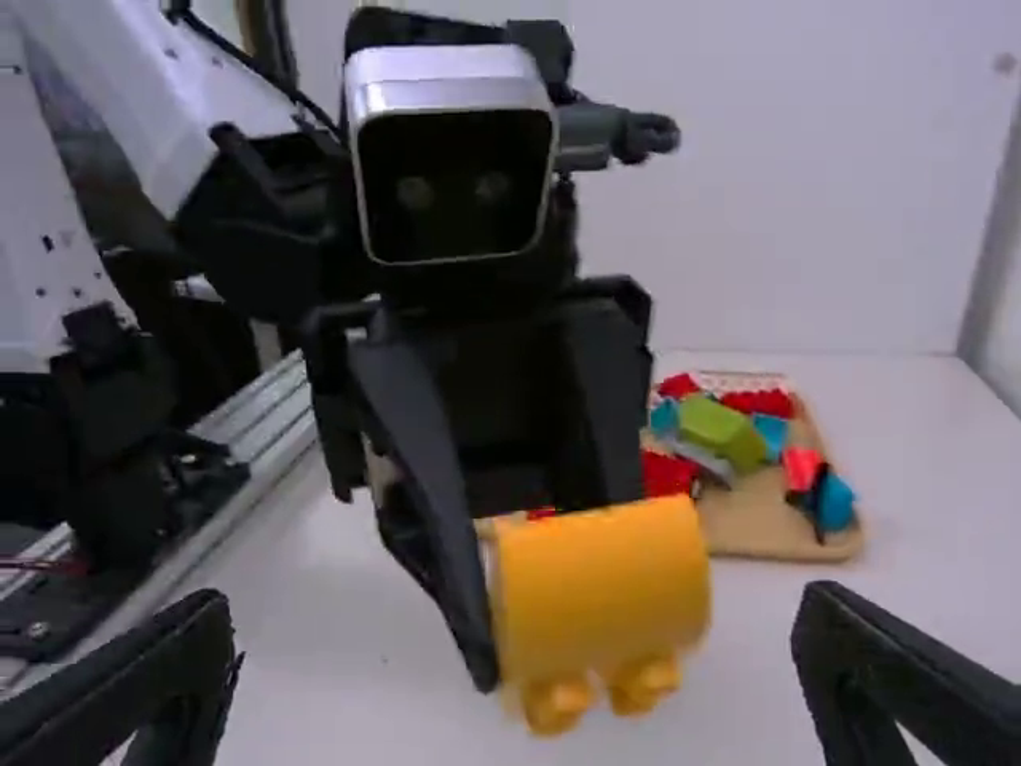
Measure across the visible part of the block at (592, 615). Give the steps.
Real span ≈ 4.2 cm
Endpoints: (494, 631), (710, 597)
Span in pixels = √((710 − 494)² + (631 − 597)²) = 219 px
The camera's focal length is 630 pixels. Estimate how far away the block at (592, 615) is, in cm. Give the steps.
Distance = focal length × real span ÷ span in pixels = 630 × 4.2 ÷ 219 = 12.1 cm
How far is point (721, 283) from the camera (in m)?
0.751
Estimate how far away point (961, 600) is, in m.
0.404
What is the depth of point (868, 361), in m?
0.730
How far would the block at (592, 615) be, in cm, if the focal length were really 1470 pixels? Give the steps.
Distance = focal length × real span ÷ span in pixels = 1470 × 4.2 ÷ 219 = 28.2 cm
